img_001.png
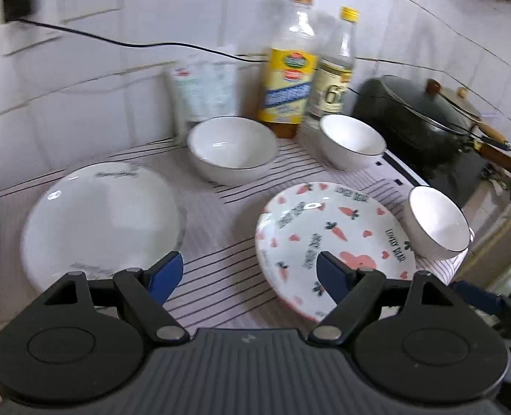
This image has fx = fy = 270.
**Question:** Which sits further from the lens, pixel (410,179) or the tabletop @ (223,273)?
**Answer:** Pixel (410,179)

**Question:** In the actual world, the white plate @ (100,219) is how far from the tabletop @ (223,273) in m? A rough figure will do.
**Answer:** 0.15 meters

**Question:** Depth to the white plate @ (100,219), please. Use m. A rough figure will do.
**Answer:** 0.27 meters

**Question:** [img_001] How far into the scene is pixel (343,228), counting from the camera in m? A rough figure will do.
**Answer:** 0.34 meters

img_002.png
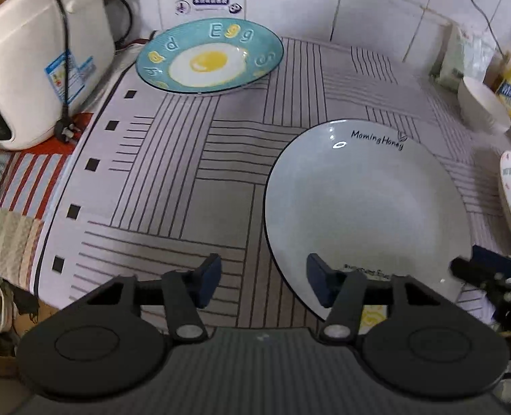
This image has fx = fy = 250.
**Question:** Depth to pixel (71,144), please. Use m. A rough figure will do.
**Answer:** 0.24 meters

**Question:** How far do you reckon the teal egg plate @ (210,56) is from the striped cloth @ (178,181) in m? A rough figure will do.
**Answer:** 0.20 meters

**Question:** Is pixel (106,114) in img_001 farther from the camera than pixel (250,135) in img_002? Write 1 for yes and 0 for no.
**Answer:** 1

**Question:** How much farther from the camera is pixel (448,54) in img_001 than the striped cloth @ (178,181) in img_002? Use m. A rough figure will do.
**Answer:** 0.48 meters

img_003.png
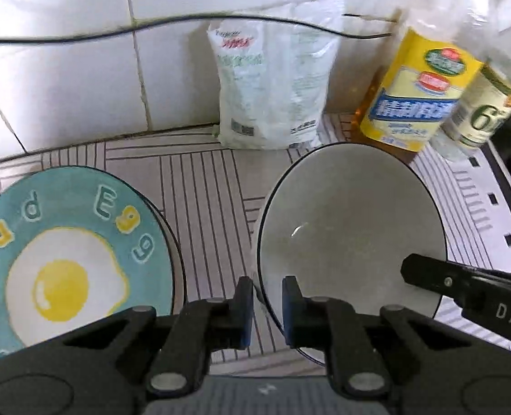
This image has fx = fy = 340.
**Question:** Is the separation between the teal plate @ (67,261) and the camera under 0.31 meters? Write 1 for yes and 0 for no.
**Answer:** 1

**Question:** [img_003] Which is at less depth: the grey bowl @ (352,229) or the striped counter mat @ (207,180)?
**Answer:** The grey bowl

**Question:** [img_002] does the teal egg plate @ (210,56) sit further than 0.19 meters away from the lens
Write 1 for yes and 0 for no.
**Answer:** 1

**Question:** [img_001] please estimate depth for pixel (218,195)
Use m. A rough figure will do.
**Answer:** 0.35 meters

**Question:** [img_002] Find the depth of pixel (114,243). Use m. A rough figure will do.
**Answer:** 0.20 meters

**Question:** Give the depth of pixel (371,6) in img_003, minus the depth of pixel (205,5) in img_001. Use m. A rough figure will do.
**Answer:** -0.04 meters

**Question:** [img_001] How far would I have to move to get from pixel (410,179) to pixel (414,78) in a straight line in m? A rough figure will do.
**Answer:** 0.52 meters

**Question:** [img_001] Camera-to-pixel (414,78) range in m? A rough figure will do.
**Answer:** 0.70 meters

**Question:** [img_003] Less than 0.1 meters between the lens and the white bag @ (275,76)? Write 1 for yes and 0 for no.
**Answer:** 0

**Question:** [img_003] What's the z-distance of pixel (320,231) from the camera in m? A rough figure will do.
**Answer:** 0.18 meters

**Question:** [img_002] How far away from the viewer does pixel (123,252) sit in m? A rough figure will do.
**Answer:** 0.20 meters

